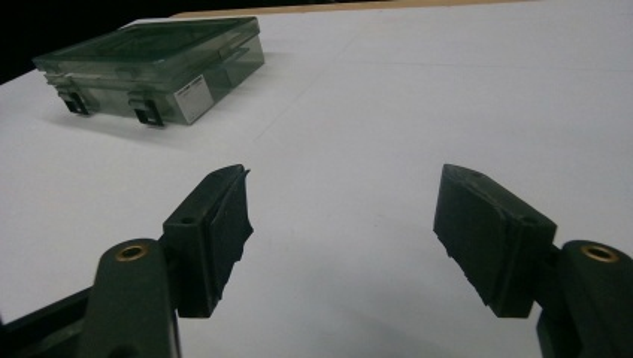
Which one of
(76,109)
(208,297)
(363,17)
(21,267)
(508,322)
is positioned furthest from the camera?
(363,17)

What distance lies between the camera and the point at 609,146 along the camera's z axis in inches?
7.07

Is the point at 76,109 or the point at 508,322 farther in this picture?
the point at 76,109

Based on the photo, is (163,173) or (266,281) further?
(163,173)

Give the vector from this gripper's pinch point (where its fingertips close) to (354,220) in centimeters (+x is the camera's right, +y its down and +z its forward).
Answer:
(1.2, 1.5, 6.1)

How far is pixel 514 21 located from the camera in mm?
319

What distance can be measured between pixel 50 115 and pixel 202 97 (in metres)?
0.21

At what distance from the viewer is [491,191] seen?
3.22 inches

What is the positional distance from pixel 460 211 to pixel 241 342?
4.16 inches

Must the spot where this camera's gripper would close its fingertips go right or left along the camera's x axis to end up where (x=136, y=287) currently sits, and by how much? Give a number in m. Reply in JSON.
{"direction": "left", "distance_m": 0.041}

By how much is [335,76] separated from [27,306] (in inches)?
10.55

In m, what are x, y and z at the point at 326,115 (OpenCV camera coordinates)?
(0.008, -0.049, 0.254)

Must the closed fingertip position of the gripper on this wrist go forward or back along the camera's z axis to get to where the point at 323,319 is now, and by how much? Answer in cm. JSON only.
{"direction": "forward", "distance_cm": 2.6}

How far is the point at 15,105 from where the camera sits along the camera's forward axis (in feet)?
1.34

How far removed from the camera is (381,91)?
10.44 inches

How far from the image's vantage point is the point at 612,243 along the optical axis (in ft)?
0.46

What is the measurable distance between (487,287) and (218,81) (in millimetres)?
281

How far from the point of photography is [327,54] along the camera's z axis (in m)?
0.34

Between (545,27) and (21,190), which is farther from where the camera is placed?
(545,27)

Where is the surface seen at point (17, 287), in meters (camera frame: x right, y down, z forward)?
(-0.170, 0.062, 0.183)

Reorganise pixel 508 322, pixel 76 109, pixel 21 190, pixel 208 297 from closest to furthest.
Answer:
pixel 208 297, pixel 508 322, pixel 21 190, pixel 76 109

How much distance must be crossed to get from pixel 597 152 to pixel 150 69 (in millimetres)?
302

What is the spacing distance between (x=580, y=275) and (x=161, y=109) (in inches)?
11.55

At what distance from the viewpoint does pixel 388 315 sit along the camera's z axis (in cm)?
13.4

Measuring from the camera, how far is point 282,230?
0.18 metres

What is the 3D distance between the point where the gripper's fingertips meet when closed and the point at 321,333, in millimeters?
62

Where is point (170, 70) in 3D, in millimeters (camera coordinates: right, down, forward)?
(-114, -85, 254)
